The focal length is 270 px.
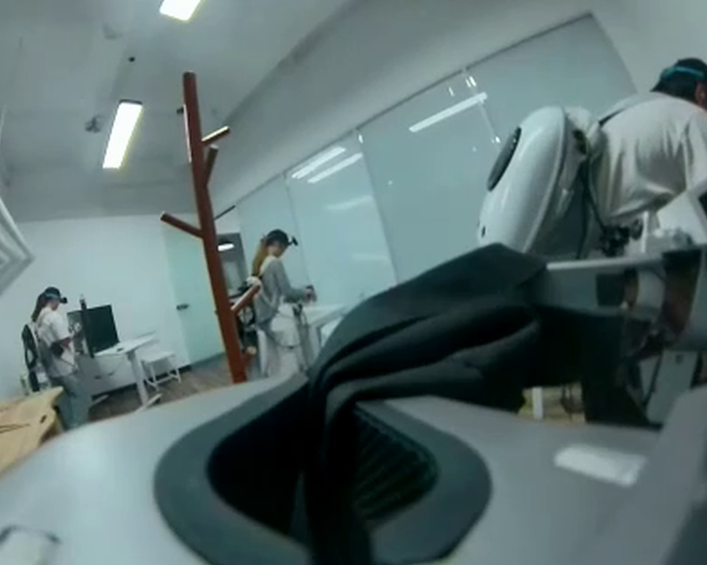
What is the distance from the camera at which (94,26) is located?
3.104 feet

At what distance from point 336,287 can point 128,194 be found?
362.2 cm

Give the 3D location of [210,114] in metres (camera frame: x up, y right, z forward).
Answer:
(2.222, -1.865, 2.870)

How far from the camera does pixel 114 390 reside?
2.832 m

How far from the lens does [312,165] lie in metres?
2.854

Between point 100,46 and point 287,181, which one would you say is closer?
point 100,46

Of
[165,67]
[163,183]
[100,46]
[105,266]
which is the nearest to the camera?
[100,46]

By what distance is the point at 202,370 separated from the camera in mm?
3793

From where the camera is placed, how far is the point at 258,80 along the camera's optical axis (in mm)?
2568

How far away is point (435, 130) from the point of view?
209.5 centimetres

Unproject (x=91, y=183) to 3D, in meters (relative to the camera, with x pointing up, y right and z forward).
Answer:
(1.397, -3.910, 2.777)

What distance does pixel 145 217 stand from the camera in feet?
11.392

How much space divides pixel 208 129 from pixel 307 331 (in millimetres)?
3205

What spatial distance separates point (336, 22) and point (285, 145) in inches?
61.96

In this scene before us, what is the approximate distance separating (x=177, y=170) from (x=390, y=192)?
154.38 inches

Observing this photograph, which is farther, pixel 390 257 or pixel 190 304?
pixel 190 304

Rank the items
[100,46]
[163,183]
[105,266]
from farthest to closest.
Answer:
[163,183] > [105,266] > [100,46]

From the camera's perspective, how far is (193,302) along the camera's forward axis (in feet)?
13.167

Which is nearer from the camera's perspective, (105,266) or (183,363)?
(105,266)

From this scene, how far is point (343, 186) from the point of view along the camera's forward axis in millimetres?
2699

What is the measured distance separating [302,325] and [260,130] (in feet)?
8.713

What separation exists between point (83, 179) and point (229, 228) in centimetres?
251.8

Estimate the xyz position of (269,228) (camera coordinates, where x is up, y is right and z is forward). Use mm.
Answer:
(713, -1107, 3442)
